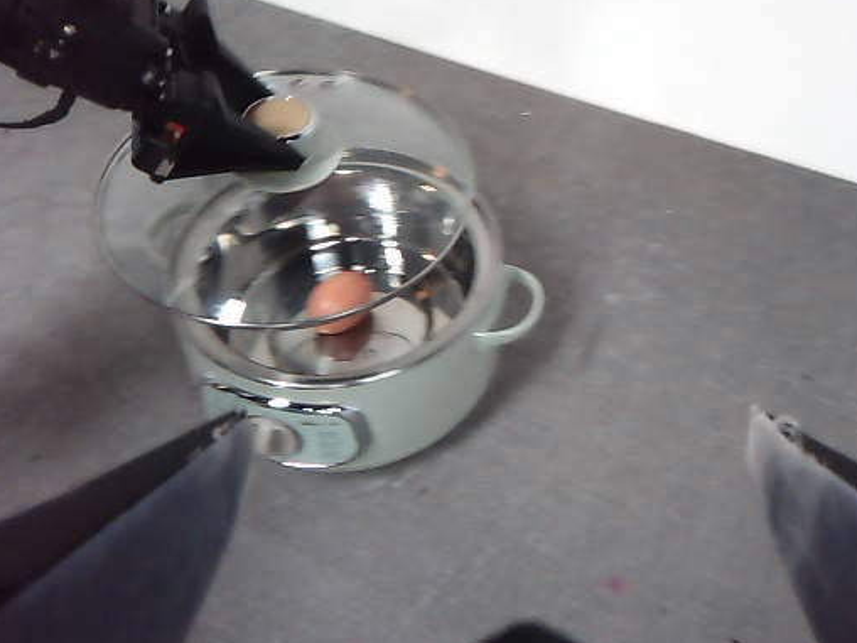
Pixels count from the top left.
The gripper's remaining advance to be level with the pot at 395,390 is 0.330 m.
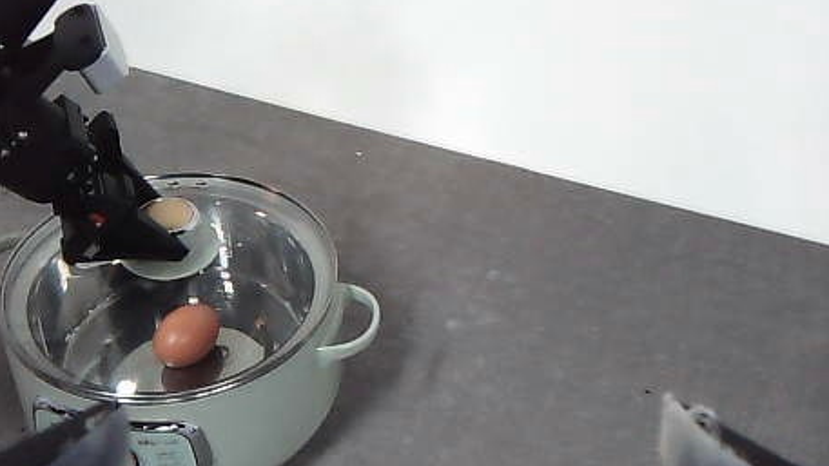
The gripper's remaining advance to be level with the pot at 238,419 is 0.357 m.
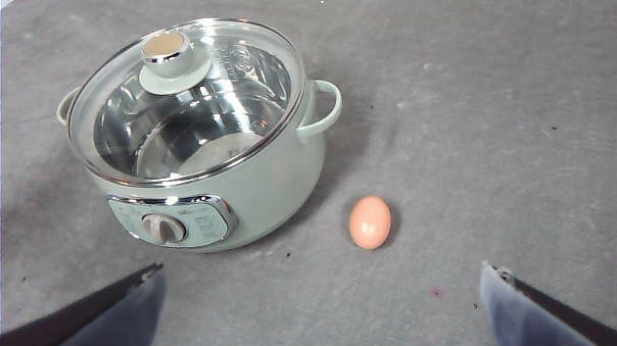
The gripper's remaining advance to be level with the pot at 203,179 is 0.256 m.
